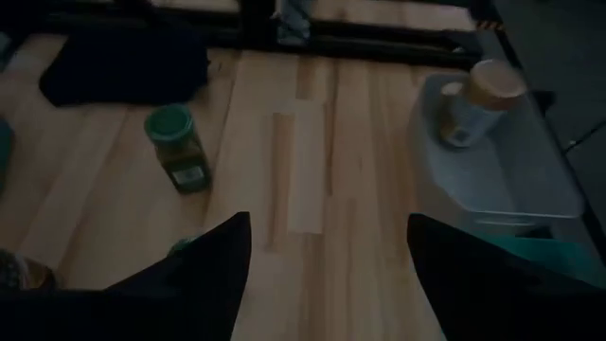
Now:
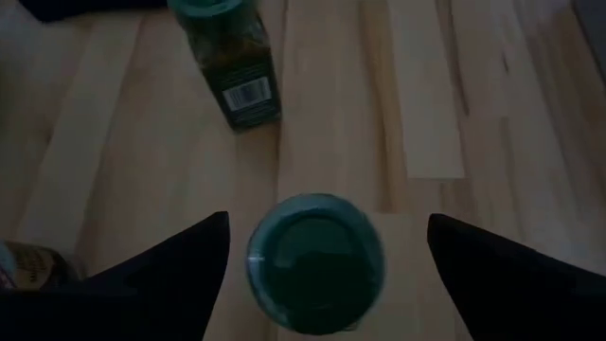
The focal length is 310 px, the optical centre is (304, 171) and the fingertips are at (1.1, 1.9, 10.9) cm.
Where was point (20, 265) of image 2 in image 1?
[31, 271]
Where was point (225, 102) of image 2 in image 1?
[174, 179]
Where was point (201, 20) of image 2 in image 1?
[161, 141]
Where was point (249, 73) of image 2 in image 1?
[189, 164]
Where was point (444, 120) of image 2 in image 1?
[315, 197]
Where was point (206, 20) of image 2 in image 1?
[164, 141]
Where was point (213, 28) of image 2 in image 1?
[168, 145]
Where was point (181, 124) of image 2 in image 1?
[145, 187]
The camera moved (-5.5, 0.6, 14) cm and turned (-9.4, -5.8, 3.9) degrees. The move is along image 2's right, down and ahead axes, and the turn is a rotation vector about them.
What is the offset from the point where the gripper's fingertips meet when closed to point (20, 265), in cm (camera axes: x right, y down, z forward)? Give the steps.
Same point in image 1: (31, 271)
Lens distortion: small
Corrected for the turn = (31, 271) rotated by (9.4, 5.8, -3.9) degrees = (96, 227)
Shift in x = 96 − 20 = 76 px
Pixels from centre = 96 − 304 = -208 px
Depth = (focal length × move right − pixels from centre × move ahead) / shift = (310 × (-5.5) − (-208) × 14) / 76 = (-1705 − (-2912)) / 76 = 1207 / 76 = 15.9 cm
Right of the camera ≈ -14.8 cm
Down from the camera ≈ 4.9 cm
From the fingertips = (right, down, depth) − fingertips = (-14.8, 4.9, 15.9) − (1.1, 1.9, 10.9) = (-15.9, 3.0, 5.0) cm
Between the fingers? no
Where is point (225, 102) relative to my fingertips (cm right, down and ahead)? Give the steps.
Same point in image 1: (174, 179)
Lens distortion: small
Corrected for the turn = (174, 179) rotated by (9.4, 5.8, -3.9) degrees = (208, 136)
Shift in y = 136 − 102 = 34 px
Pixels from centre = 136 − 171 = -35 px
Depth = (focal length × move down − pixels from centre × move ahead) / shift = (310 × 0.6 − (-35) × 14) / 34 = (186 − (-490)) / 34 = 676 / 34 = 19.9 cm
Right of the camera = (x − centre x) × depth / focal length = (225 − 304) × 19.9 / 310 = -5.1 cm
Down from the camera = (y − centre y) × depth / focal length = (102 − 171) × 19.9 / 310 = -4.4 cm
From the fingertips = (right, down, depth) − fingertips = (-5.1, -4.4, 19.9) − (1.1, 1.9, 10.9) = (-6.2, -6.3, 9.0) cm
Between the fingers? no
